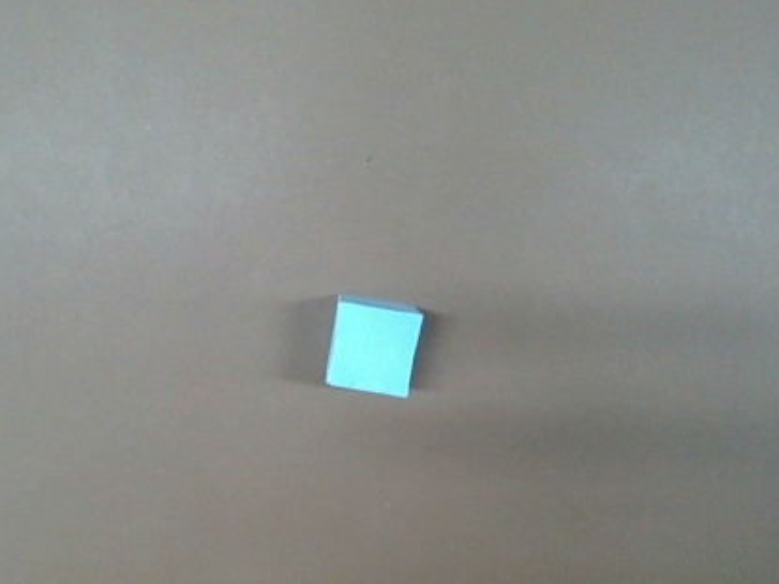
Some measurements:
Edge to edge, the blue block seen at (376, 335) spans 5.9 centimetres.
